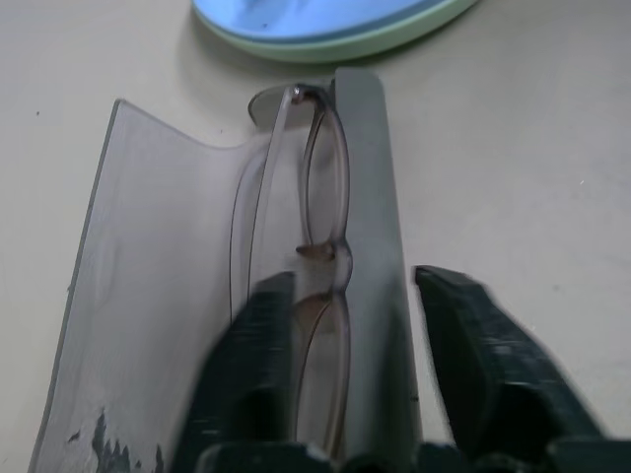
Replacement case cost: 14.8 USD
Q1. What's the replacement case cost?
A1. 14.8 USD

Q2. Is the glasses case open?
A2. Yes, it's open.

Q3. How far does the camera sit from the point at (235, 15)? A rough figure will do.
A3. From the lens, the point at (235, 15) is about 21 cm away.

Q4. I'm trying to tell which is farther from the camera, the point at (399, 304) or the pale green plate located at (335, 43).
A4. When the point at (399, 304) and the pale green plate located at (335, 43) are compared by camera distance, the farther is the pale green plate located at (335, 43).

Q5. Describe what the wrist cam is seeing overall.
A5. A pair of glasses with clear, brownish frames sits in an open grey case on a pale tabletop. Blue and pale green dishes are stacked at the top edge of the view. Dark gripper fingers reach in from the bottom.

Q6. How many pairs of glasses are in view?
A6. One pair.

